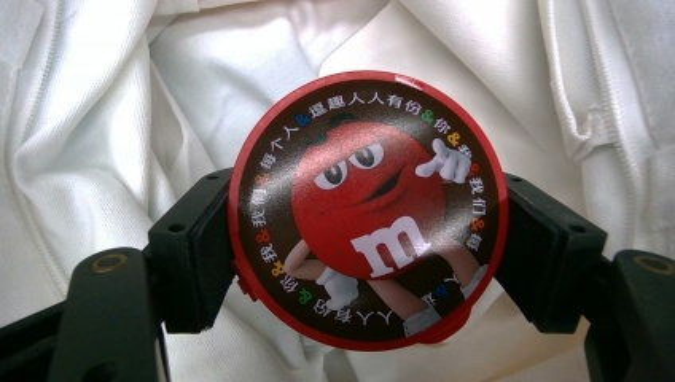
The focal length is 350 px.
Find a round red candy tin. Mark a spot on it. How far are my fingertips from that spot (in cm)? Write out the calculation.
Where the fingertips would meet: pixel (367, 214), depth ≈ 11.4 cm
Round red candy tin: pixel (366, 202), depth ≈ 6.8 cm
Ahead = object depth - fingertip depth = 6.8 - 11.4 = -4.6 cm
Right of the fingertips ≈ -0.4 cm
Down from the fingertips ≈ -0.5 cm
Straight-line distance = sqrt(ahead^2 + right^2 + down^2) = sqrt((-4.6)^2 + (-0.4)^2 + (-0.5)^2) = 4.6 cm
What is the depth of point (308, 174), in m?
0.069
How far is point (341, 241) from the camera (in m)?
0.068
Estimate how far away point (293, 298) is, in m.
0.068
